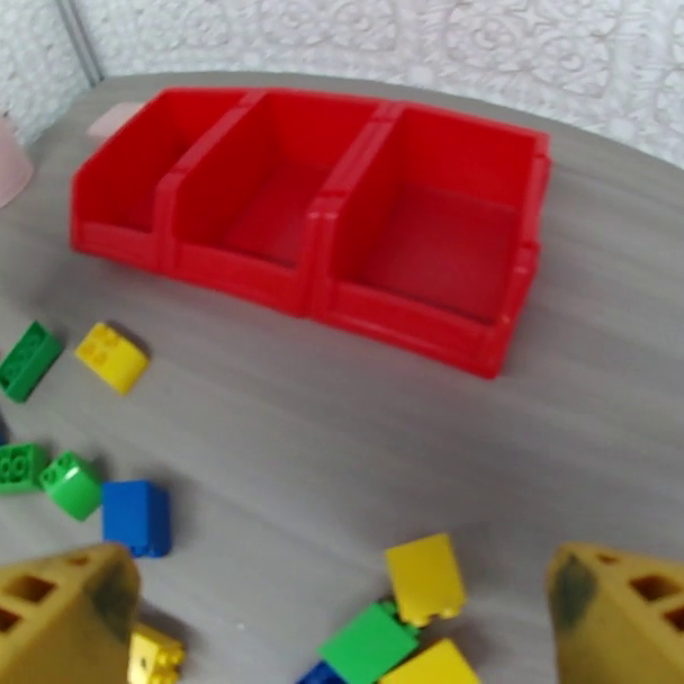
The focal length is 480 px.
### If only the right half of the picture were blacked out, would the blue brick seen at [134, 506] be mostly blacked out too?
no

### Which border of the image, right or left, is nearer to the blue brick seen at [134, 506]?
left

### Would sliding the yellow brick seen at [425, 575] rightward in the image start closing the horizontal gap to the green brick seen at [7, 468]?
no

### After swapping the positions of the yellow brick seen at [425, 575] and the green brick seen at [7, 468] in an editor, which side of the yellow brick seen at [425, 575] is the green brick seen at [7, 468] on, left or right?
right

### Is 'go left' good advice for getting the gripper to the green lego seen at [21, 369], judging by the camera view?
yes

